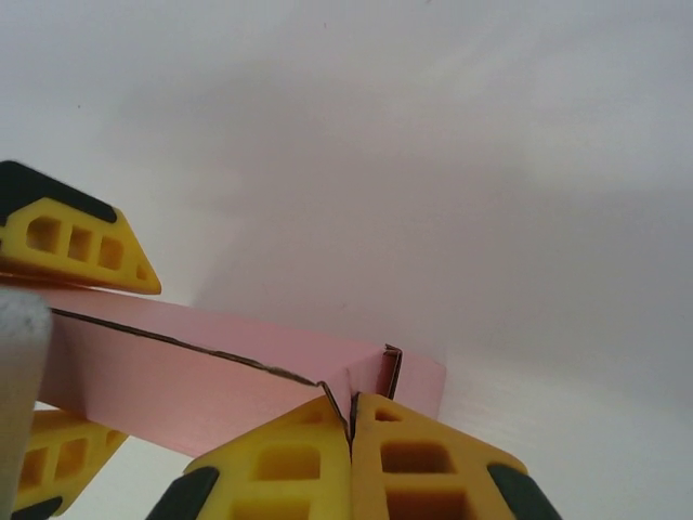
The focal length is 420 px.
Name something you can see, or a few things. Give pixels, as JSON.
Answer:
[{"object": "box", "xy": [196, 374]}]

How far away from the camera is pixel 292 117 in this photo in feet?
0.86

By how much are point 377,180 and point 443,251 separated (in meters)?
0.06

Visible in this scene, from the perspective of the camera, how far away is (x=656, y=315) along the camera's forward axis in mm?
171

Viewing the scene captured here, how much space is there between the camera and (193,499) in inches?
2.24

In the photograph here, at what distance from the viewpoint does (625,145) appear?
19.3cm

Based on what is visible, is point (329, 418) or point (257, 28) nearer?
point (329, 418)

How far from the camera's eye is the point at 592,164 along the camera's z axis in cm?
19.5

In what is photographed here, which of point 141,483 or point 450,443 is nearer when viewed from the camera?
point 450,443

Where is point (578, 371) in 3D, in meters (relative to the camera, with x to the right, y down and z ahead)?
(0.095, 0.046, 0.174)

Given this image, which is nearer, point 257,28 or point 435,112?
point 435,112

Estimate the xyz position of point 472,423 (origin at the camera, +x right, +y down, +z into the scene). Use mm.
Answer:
(53, 71, 182)

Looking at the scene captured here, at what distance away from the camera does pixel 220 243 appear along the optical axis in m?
0.25

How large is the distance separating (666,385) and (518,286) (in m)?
0.07

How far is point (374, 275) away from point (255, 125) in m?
0.13

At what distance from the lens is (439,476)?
62mm

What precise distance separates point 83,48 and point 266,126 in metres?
0.22

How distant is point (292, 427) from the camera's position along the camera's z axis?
76 millimetres
